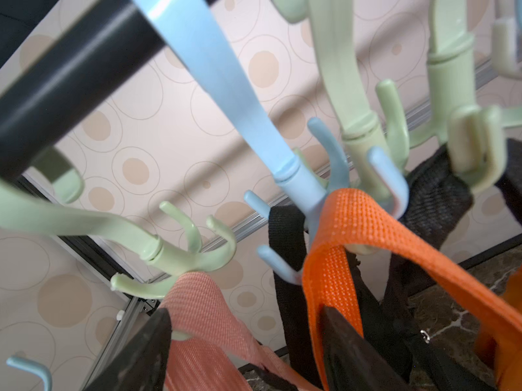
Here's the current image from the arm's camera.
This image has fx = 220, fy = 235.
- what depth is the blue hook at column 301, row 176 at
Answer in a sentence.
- The z-distance from the camera to the blue hook at column 301, row 176 is 3.6 inches.
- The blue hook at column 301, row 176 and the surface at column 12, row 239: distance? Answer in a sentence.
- Going straight from the blue hook at column 301, row 176 to the surface at column 12, row 239 covers 23.5 inches.
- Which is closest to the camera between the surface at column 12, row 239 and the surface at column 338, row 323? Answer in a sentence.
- Between the surface at column 12, row 239 and the surface at column 338, row 323, the one closer to the camera is the surface at column 338, row 323.
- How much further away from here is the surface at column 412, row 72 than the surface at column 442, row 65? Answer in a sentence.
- Compared with the surface at column 442, row 65, the surface at column 412, row 72 is farther from the lens by 13.6 inches.
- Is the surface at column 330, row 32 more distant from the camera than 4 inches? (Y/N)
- N.
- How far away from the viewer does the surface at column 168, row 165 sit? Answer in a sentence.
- The range from the camera to the surface at column 168, row 165 is 18.4 inches.
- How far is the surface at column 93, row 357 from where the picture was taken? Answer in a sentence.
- The surface at column 93, row 357 has a depth from the camera of 16.5 inches.
